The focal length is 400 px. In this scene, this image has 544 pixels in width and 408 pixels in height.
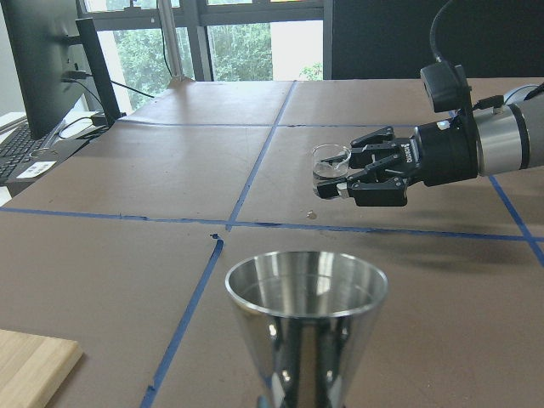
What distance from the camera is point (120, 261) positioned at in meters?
0.517

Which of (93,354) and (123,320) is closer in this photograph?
(93,354)

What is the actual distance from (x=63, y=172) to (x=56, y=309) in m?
0.392

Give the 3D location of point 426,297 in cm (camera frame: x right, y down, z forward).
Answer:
(16.8, 9.9, 43.2)

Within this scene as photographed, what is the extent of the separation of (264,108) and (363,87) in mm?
313

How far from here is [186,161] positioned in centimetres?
77.4

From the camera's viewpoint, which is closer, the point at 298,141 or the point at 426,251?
the point at 426,251

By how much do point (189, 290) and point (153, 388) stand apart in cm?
12.6

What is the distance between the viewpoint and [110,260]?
1.704ft

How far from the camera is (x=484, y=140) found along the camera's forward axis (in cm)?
42.2

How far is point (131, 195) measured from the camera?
665mm

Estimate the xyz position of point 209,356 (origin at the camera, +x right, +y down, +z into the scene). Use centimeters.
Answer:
(-6.1, 14.5, 38.2)

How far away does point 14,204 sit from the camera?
661 millimetres

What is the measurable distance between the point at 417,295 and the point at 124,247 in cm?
38.0

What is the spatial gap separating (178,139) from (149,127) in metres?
0.127

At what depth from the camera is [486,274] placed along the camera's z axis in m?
0.456

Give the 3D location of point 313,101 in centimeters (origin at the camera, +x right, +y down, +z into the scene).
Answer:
(10.9, -27.9, 105.4)

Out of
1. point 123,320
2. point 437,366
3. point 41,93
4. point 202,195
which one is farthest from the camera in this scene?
point 41,93

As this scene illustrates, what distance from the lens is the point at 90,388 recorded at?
0.359 m

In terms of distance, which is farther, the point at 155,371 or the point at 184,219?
the point at 184,219

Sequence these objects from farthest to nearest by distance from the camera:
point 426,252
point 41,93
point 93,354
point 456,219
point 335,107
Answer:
point 335,107 → point 41,93 → point 456,219 → point 426,252 → point 93,354

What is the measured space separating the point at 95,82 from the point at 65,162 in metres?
0.317

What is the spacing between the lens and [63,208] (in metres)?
0.641
